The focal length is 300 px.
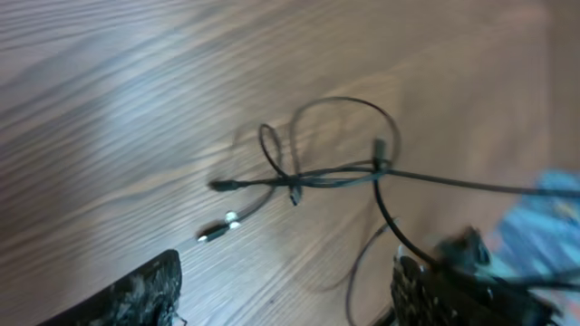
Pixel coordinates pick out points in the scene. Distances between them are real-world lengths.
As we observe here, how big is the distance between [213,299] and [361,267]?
0.721 feet

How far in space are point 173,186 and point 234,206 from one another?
66mm

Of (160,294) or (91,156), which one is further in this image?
(91,156)

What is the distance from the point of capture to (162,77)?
0.843ft

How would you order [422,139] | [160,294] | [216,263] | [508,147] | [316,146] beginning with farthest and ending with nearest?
[508,147] > [422,139] > [316,146] > [216,263] > [160,294]

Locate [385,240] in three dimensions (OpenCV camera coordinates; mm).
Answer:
(145, 118, 452)

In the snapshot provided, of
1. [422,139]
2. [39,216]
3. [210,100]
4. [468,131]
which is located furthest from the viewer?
[468,131]

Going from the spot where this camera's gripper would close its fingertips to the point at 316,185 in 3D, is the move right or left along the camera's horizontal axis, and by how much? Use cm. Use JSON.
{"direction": "right", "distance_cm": 3.3}

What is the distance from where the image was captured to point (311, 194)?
1.189ft

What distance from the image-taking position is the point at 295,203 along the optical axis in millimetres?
351

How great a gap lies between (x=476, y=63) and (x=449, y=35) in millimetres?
96

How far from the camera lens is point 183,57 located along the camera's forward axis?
0.26 metres

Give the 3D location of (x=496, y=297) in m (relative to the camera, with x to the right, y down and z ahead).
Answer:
(0.282, 0.185, 0.401)

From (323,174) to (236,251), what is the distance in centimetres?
13.8

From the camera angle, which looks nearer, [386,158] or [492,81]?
[386,158]

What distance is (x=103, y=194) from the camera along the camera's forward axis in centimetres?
24.5

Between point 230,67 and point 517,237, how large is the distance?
112.8cm

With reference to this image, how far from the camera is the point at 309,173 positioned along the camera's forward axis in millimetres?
356

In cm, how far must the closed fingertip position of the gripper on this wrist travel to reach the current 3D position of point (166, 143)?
21.0

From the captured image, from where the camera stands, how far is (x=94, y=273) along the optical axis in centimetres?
24.9

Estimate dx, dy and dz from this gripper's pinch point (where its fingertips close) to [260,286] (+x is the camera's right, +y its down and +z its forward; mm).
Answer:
(-34, 109, 245)

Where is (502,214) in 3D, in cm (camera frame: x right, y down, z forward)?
(48.3, 11.6, 66.6)

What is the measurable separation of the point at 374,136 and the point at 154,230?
29.6 cm

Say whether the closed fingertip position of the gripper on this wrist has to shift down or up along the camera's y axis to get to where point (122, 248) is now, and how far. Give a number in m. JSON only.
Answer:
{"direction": "down", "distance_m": 0.041}

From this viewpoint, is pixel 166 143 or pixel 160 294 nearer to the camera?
pixel 160 294

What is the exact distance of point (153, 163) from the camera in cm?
26.2

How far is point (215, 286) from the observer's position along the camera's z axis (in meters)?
0.31
